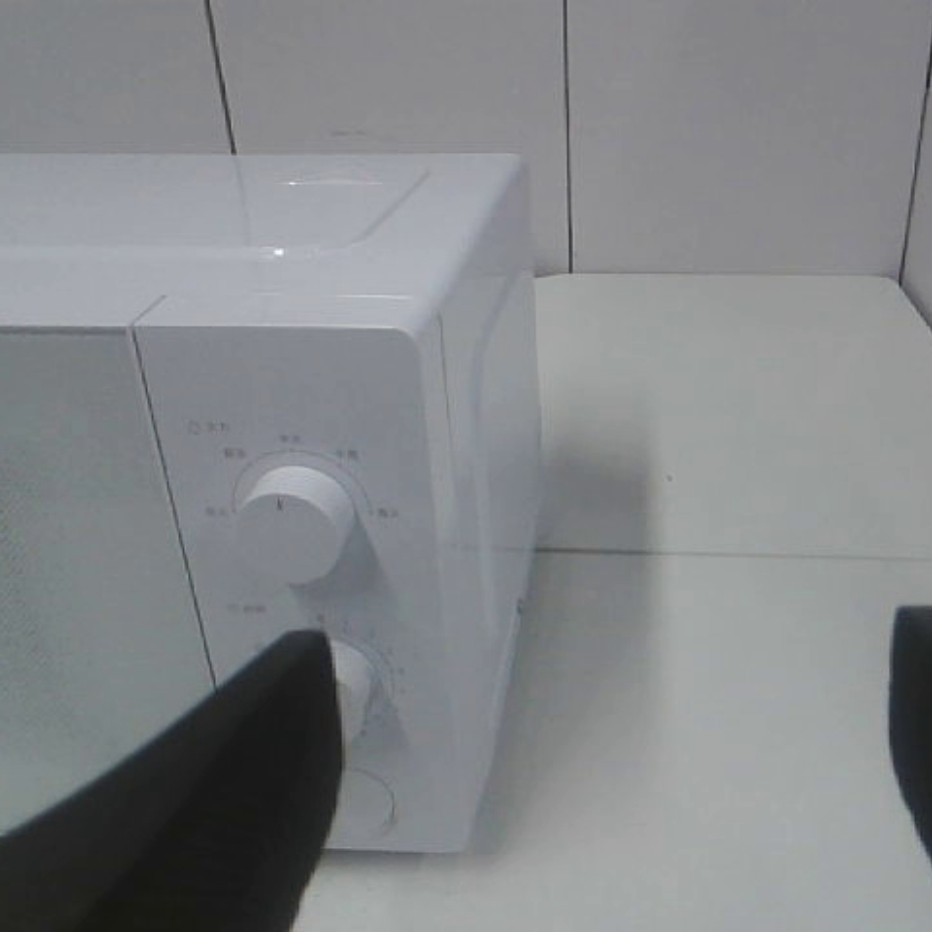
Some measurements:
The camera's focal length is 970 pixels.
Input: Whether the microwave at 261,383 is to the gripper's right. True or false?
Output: false
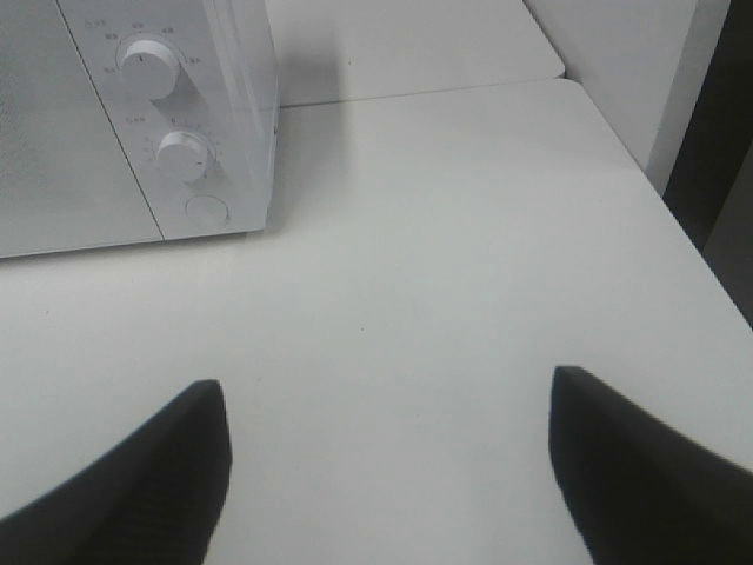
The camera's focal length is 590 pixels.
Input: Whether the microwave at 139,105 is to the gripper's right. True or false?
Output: false
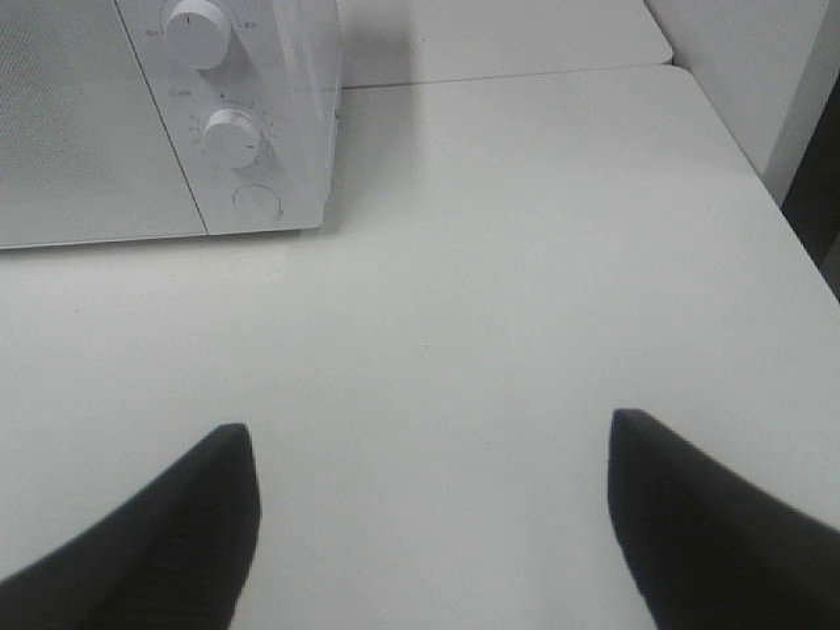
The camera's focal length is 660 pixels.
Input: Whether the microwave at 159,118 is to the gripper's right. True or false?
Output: false
